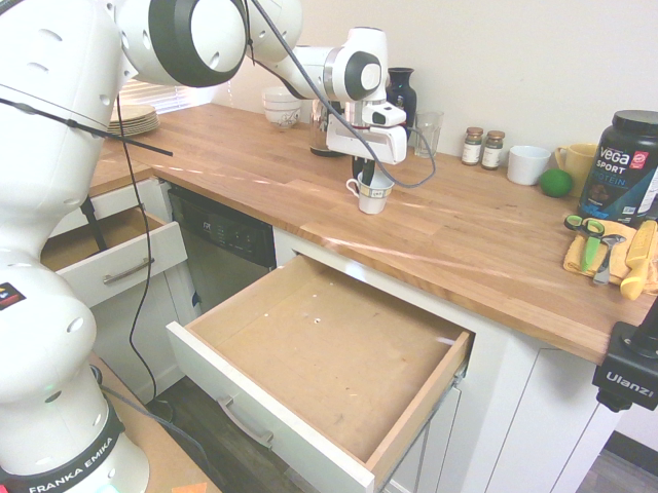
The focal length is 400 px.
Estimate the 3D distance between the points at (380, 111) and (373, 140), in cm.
6.7
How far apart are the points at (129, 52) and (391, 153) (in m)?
0.54
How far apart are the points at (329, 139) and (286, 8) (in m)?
0.43
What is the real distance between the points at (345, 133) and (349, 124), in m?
0.02
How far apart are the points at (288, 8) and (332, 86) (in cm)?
22.4
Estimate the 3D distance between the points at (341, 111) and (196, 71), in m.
0.55
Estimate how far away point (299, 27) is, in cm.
54.9
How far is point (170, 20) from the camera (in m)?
0.36
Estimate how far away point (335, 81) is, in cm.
72.3
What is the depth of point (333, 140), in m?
0.93
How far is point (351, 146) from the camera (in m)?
0.90
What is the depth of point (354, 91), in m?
0.73
